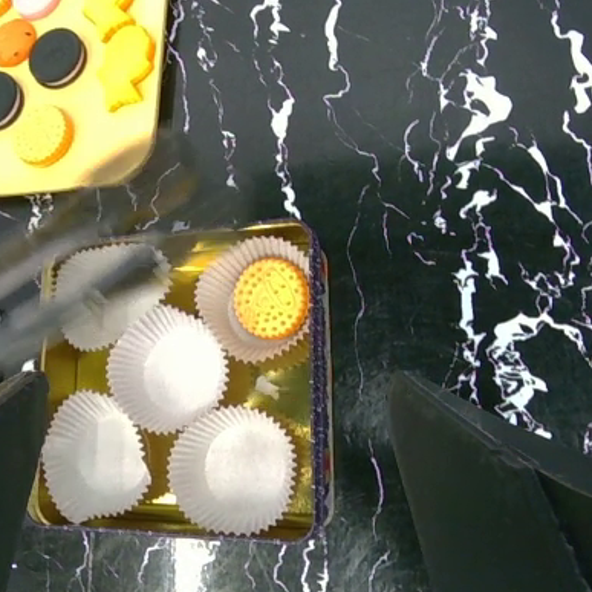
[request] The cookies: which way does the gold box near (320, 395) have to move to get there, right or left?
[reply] Left
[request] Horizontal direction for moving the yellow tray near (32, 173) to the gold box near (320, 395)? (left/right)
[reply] Right
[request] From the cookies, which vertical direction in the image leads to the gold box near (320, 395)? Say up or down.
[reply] Down
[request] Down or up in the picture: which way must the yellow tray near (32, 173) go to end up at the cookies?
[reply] Up
